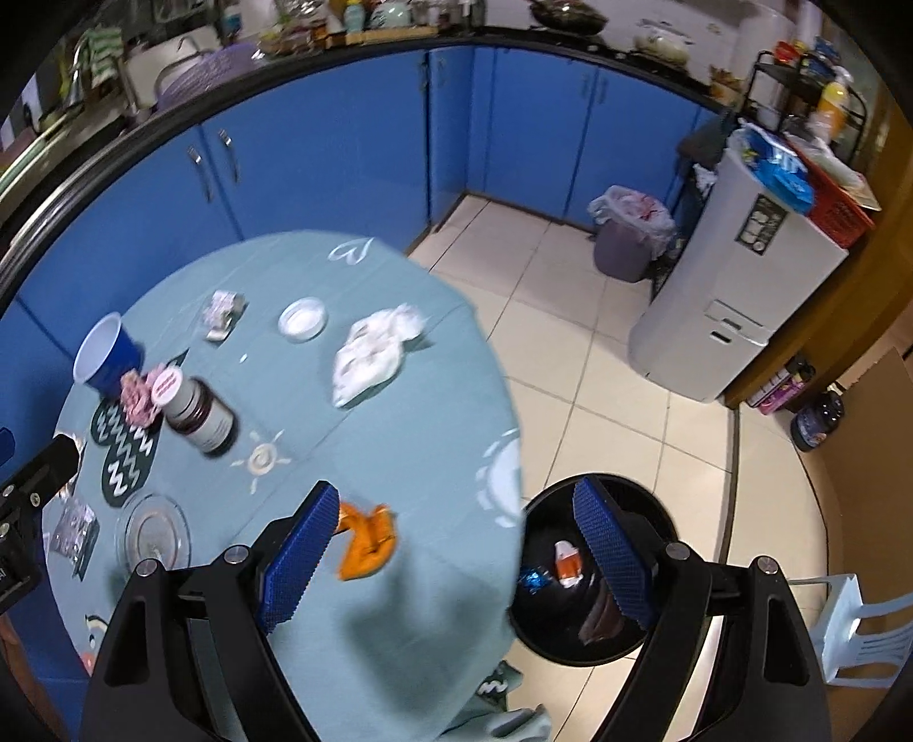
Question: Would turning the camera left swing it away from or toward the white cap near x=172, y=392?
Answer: toward

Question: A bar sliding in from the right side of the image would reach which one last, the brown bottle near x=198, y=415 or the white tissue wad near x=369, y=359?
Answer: the brown bottle

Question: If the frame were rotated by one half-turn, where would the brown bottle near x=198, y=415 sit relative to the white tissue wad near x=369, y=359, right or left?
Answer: right

